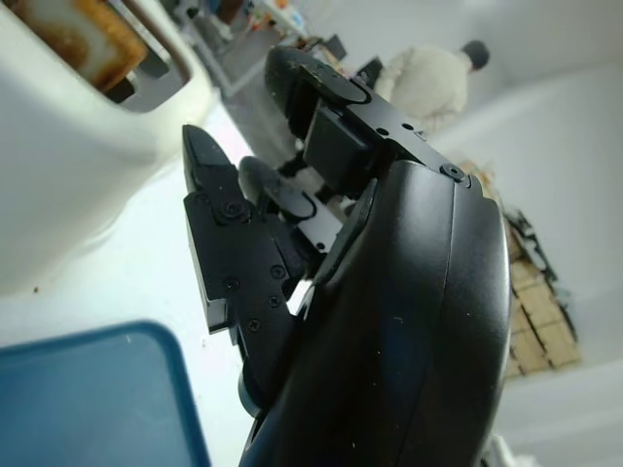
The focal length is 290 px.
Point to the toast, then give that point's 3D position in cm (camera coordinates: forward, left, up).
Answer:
[73,29], at (12.3, 9.9, 8.6)

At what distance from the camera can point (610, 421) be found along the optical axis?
7.437 ft

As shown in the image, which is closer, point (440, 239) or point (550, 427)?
point (440, 239)

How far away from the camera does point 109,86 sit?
0.441 feet

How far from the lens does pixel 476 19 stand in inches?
112.93

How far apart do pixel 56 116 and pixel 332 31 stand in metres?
3.971

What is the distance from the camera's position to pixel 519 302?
8.064 feet

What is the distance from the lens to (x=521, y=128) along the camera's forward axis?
279.2 cm

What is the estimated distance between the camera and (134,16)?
6.20 inches

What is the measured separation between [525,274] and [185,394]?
9.593 feet

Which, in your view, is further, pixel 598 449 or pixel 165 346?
pixel 598 449

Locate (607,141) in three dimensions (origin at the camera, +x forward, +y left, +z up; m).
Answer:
(2.539, -2.719, 0.789)

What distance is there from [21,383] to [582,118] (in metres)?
3.799

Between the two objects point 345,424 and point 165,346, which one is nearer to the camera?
point 345,424

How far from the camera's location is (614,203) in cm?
254.9

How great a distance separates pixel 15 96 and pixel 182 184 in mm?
282

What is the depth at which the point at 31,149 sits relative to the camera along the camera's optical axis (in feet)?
0.326

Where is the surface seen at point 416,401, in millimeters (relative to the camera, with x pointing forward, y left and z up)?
(49, -19, -29)
